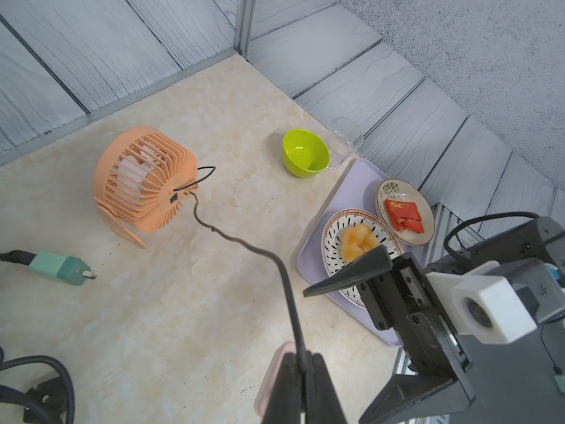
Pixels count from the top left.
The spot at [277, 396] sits seven centimetres from the camera.
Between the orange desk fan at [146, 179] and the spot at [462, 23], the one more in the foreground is the orange desk fan at [146, 179].
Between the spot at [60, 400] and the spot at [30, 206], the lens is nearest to the spot at [60, 400].
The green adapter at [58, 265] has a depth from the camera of thirty centimetres.
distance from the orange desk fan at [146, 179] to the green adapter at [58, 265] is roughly fifteen centimetres
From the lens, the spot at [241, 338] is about thirty-seven centimetres away.
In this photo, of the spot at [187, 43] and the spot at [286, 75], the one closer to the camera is the spot at [187, 43].
